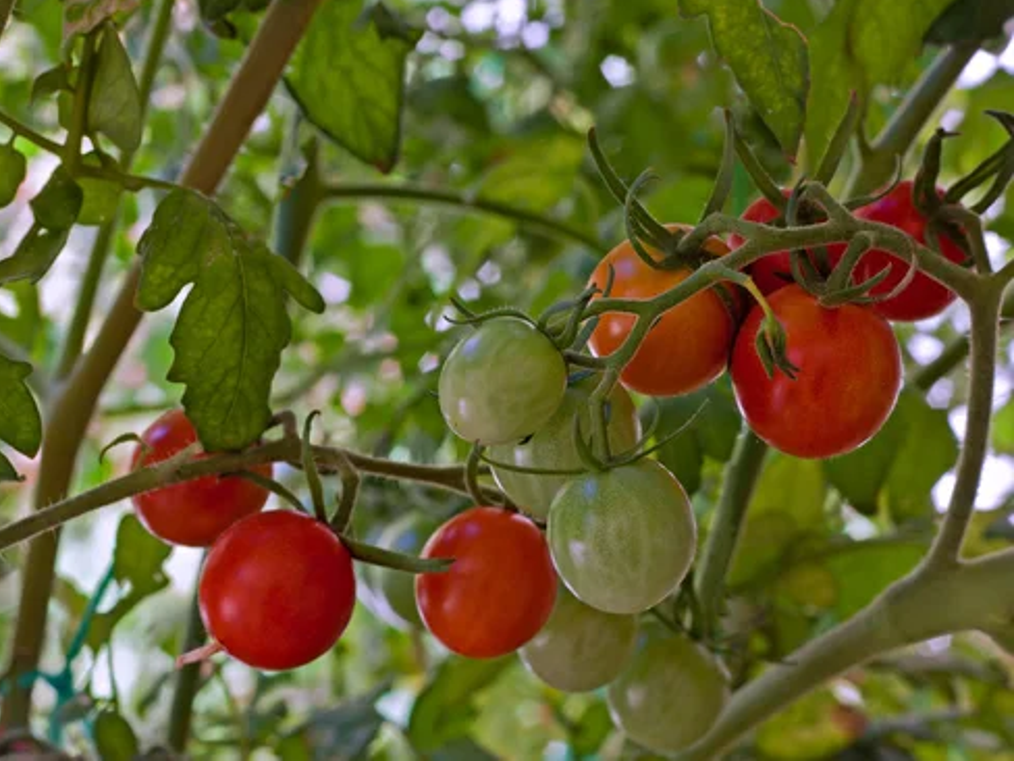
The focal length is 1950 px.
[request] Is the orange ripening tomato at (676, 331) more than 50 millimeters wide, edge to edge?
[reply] Nope.
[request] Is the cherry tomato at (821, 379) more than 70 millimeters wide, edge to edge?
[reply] Nope.
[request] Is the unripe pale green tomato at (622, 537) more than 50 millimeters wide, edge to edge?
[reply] Nope.
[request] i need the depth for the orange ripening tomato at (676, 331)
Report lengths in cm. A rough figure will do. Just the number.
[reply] 33
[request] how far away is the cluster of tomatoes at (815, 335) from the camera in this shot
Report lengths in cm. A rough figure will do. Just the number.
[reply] 33
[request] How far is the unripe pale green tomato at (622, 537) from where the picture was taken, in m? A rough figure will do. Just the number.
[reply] 0.32
